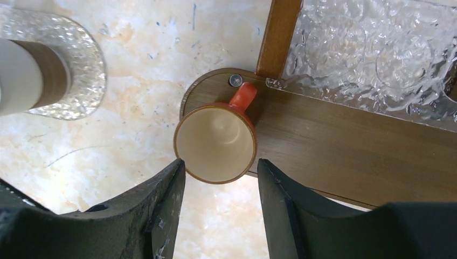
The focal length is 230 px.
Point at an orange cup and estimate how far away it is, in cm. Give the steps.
Pixel: (214, 140)
Opposite edges: (206, 104), (244, 174)
Span in the image = √((244 - 206)² + (174 - 104)²) = 80 px
Actual span ≈ 6.1 cm
Distance from the camera = focal length · actual span / span in the image = 230 · 6.1 / 80 = 17.5 cm
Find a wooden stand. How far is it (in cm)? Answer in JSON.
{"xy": [372, 158], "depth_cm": 21.9}
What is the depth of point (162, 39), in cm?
24.2
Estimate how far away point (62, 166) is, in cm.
30.7
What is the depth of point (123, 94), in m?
0.27
